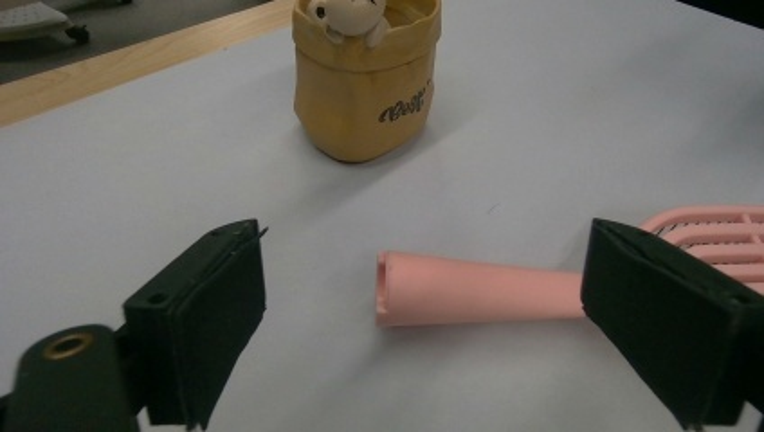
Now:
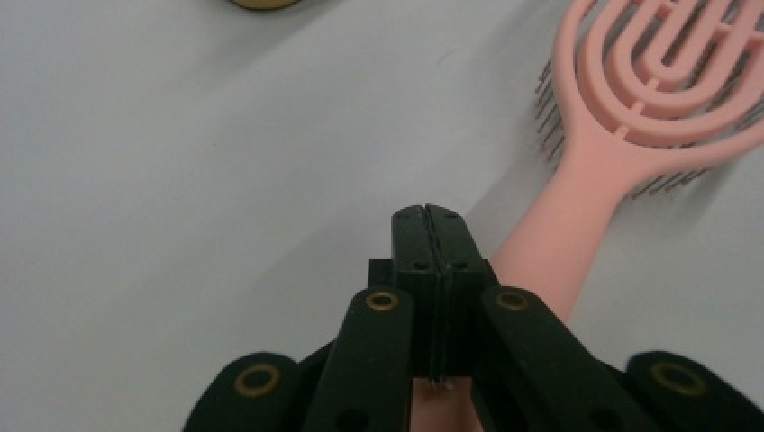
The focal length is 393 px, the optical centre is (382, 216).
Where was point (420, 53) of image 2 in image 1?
[473, 204]
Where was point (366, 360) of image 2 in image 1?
on the gripper
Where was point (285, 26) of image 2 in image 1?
[367, 176]
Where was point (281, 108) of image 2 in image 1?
[366, 242]
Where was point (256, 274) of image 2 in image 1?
[351, 381]
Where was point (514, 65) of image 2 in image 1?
[546, 218]
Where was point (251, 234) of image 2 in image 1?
[345, 346]
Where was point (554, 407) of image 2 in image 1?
on the gripper
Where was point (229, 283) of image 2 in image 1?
[329, 388]
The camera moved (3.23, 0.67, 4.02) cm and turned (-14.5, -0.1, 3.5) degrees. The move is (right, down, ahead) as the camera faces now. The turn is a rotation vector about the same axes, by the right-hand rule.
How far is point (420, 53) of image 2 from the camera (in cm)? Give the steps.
Same point in image 1: (473, 204)
Lens distortion: small
With the camera's turn undone = (473, 204) rotated by (14.5, 0.1, -3.5) degrees = (474, 96)
Parallax in x = 474 - 420 = 54 px
Pixels from centre = 474 - 382 = 92 px
Depth = (focal length * move right - pixels from centre * move ahead) / parallax = (393 * 3.23 - 92 * 4.02) / 54 = (1269.39 - 369.84) / 54 = 899.55 / 54 = 16.7 cm
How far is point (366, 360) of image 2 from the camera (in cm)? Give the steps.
Same point in image 1: it moves with the camera, so can't triangulate
Estimated depth: about 5.7 cm
